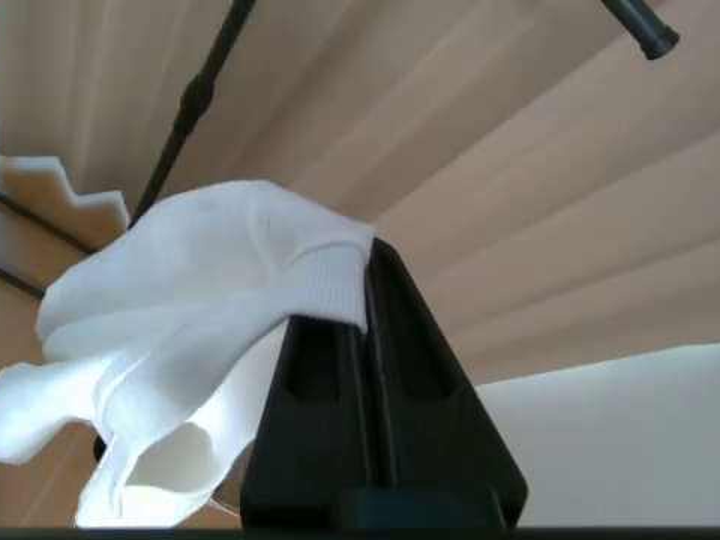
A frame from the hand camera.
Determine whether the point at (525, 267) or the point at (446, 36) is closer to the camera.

The point at (446, 36).

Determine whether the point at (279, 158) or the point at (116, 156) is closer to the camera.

The point at (279, 158).

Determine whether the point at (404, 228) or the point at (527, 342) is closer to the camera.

The point at (404, 228).

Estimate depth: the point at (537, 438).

116.5 cm.

